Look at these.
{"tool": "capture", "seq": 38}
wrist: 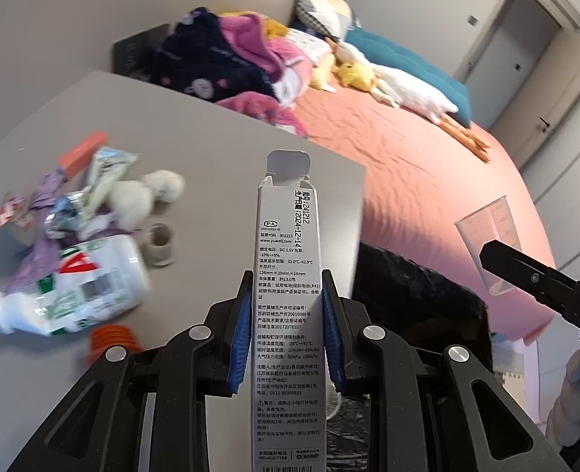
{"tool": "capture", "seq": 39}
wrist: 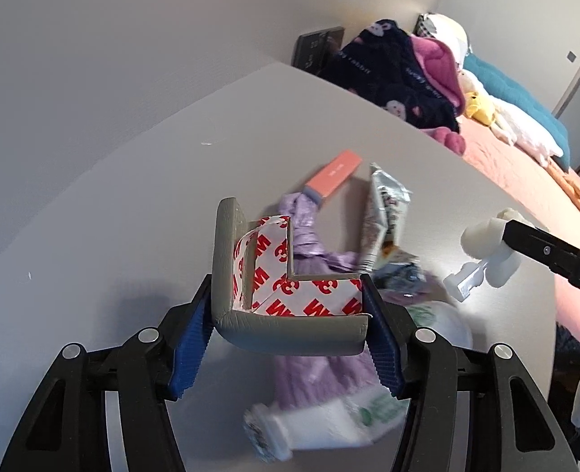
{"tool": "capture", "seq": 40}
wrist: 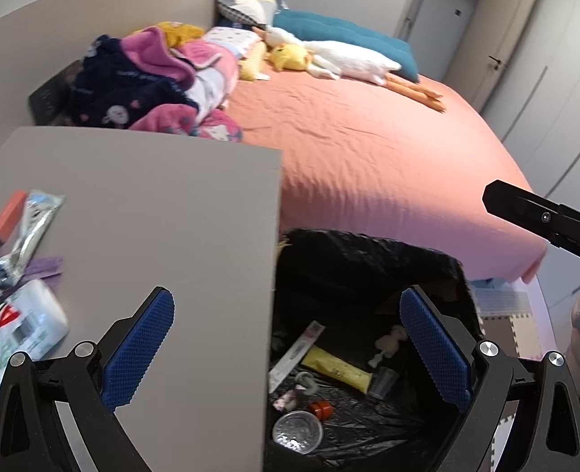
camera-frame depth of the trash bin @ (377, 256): 0.43 m.
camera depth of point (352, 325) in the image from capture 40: 0.53 m.
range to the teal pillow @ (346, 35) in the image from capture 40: 1.37 m.
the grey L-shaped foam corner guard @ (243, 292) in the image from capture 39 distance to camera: 0.10 m.
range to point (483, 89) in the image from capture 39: 1.07 m.
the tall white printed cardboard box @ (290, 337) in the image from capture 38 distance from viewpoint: 0.09 m.
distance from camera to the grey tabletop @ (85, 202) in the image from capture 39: 0.18 m.
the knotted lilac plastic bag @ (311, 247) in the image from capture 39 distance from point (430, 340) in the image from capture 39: 0.11 m.
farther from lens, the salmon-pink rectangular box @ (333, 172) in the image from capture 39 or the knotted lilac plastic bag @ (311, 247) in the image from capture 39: The salmon-pink rectangular box.
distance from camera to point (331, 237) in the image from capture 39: 0.21 m.
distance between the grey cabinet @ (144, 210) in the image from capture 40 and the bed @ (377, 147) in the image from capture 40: 0.88 m.
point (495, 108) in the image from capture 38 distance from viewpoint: 2.92 m.
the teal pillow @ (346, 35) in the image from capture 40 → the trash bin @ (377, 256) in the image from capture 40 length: 1.60 m.
